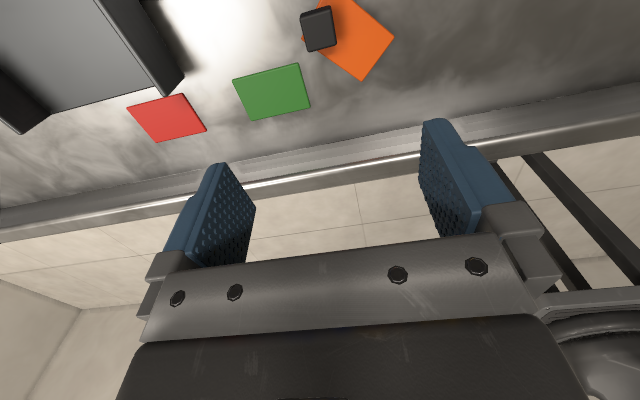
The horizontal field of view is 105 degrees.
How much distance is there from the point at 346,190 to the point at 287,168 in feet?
3.68

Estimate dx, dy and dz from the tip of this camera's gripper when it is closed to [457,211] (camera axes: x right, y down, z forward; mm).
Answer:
(43, 19, -47)

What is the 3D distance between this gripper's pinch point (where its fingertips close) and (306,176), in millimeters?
222

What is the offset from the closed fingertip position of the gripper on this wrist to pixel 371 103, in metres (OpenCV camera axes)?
(0.068, -0.118, 0.212)

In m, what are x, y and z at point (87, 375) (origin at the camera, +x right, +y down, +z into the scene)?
(-2.241, 1.691, 2.392)

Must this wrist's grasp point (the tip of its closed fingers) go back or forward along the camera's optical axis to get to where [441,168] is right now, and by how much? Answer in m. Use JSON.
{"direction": "back", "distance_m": 0.038}

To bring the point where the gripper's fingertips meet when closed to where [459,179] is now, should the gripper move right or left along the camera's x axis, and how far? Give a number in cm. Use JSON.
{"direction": "right", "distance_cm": 4.4}

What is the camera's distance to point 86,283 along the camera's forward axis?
2.41 metres

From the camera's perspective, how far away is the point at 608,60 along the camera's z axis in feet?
0.99

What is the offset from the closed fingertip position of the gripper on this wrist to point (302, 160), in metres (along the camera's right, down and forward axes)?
(-0.029, -0.044, 0.238)

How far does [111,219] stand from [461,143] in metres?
0.52

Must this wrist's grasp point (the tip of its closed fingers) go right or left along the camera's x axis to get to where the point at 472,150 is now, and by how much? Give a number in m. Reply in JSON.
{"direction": "right", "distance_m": 0.052}

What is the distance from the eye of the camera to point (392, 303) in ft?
0.18

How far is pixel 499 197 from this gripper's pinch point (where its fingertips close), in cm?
7.7

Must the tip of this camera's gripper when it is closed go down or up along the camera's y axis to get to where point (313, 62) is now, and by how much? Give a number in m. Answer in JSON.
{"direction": "up", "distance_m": 0.153}

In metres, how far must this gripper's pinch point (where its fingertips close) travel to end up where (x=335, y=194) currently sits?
1.36

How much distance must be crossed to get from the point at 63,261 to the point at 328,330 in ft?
9.86

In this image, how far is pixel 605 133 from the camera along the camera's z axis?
0.30 metres

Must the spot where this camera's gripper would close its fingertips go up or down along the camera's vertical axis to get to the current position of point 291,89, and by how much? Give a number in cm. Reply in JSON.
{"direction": "up", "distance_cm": 12.9}

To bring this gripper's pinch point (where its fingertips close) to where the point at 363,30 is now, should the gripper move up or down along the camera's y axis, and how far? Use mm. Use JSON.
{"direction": "up", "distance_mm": 173}
